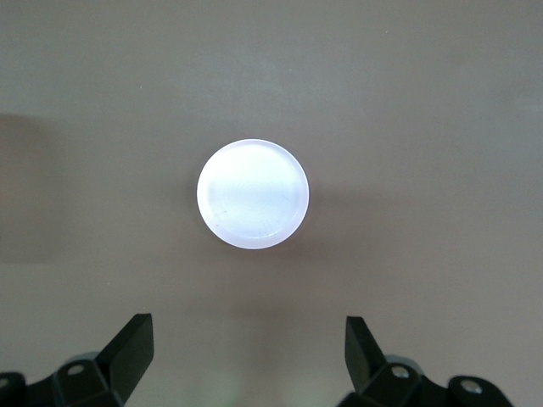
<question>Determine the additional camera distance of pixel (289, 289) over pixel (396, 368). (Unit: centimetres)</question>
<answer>49.6 cm.</answer>
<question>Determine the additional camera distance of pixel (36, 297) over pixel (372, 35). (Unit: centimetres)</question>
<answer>9.0 cm.</answer>
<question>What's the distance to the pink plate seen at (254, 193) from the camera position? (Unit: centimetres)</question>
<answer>55.7 cm.</answer>
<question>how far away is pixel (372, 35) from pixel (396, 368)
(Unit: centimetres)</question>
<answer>52.8 cm.</answer>
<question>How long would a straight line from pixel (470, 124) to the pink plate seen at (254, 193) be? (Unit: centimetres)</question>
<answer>37.7 cm.</answer>
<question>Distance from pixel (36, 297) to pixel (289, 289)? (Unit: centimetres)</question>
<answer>46.8 cm.</answer>
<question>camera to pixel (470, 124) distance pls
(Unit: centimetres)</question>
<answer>53.9 cm.</answer>
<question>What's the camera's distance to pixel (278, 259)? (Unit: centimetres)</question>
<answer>58.6 cm.</answer>
